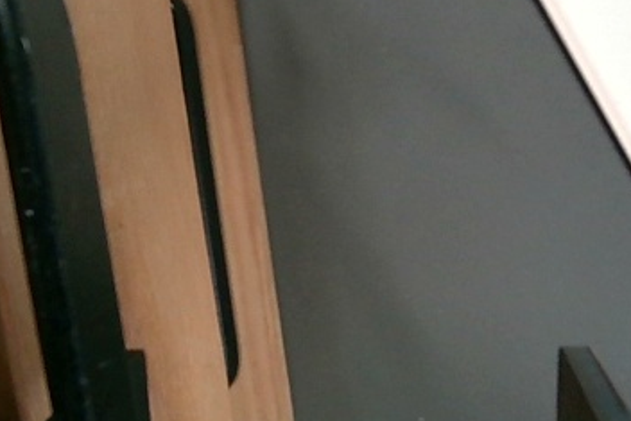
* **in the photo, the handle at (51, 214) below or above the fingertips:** above
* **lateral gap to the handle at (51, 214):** 0.043 m to the left
